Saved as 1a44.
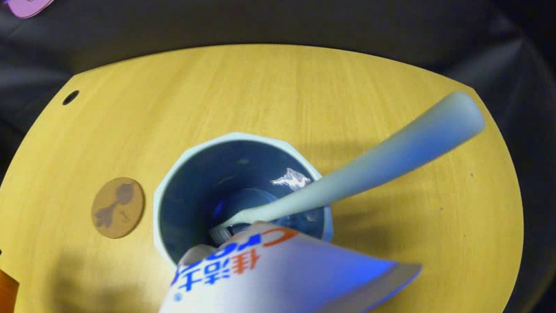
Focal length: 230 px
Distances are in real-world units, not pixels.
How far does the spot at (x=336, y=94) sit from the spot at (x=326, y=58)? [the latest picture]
Approximately 4.3 in.
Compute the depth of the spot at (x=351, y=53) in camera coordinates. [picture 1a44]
About 13.9 in.
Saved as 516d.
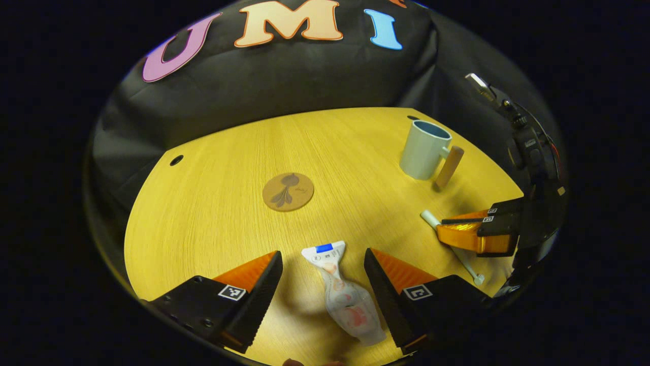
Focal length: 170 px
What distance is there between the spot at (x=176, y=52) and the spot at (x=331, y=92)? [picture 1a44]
Approximately 11.9 in.
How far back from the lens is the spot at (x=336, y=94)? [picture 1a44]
Approximately 11.1 in.
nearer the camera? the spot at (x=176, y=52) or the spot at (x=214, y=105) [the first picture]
Going with the spot at (x=214, y=105).
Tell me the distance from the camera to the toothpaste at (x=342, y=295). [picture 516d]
I'd say 4.8 in.
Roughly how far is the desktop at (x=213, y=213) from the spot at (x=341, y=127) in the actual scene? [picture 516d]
I'd say 15.0 in.
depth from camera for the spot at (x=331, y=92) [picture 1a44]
The depth is 11.2 in.
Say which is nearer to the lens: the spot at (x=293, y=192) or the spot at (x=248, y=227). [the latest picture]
Going with the spot at (x=248, y=227).
